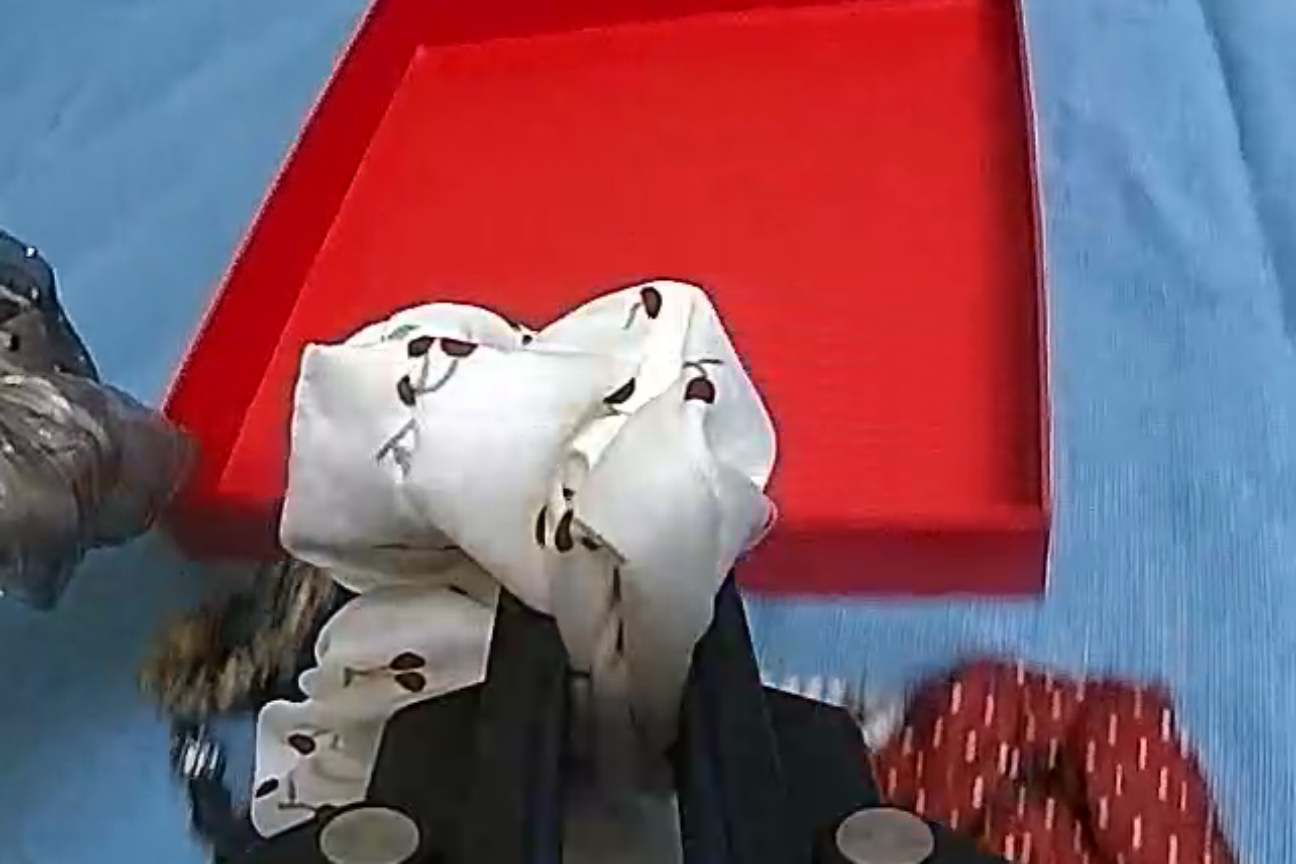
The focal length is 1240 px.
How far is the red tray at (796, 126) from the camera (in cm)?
36.8
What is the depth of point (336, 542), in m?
0.126
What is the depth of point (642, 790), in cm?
10.4
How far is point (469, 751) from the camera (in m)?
0.090
